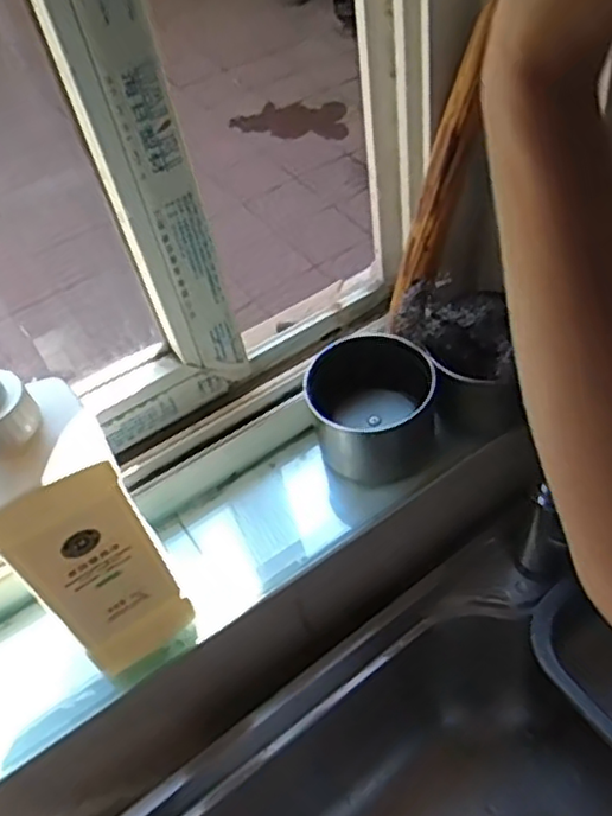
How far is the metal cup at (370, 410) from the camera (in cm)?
62.2
